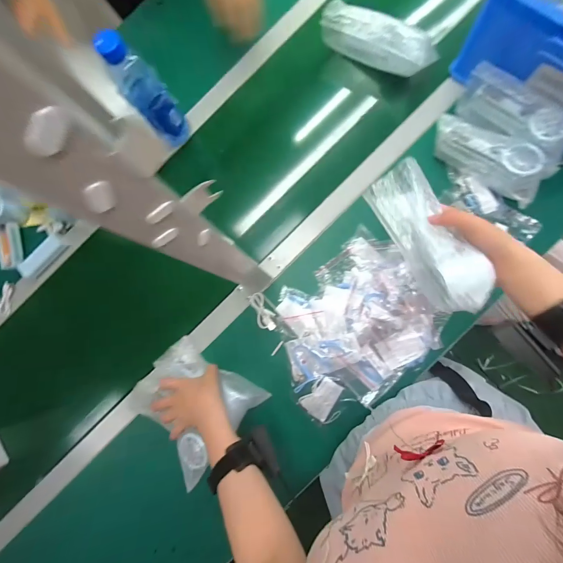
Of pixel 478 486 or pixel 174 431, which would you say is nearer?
pixel 478 486

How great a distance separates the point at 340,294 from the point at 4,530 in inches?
29.78

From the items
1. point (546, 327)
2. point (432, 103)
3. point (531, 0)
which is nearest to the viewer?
point (546, 327)

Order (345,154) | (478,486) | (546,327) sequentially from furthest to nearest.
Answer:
(345,154)
(546,327)
(478,486)

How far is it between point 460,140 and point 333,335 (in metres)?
0.390

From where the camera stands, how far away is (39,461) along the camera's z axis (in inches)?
36.99

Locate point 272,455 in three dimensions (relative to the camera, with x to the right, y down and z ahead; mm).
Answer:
(-13, 249, 421)

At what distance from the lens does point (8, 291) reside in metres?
0.623

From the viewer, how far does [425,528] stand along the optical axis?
0.566 feet

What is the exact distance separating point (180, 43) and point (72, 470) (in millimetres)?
853

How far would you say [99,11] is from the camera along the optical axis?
0.860 meters

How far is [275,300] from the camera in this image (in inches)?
21.64

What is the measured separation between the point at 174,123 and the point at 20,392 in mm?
979

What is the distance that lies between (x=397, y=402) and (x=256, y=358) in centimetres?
24.4

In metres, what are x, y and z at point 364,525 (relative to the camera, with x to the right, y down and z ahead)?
(0.056, 0.164, 0.198)

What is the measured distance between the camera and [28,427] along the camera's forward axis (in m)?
0.925

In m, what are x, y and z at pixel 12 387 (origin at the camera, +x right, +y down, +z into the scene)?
(-0.835, 0.329, 0.914)

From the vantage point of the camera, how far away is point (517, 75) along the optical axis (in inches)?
18.66

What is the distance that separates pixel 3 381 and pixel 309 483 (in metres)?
0.969

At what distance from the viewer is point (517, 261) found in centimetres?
32.6

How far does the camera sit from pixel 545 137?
1.512ft

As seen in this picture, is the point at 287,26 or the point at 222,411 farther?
the point at 287,26

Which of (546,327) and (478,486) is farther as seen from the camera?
(546,327)
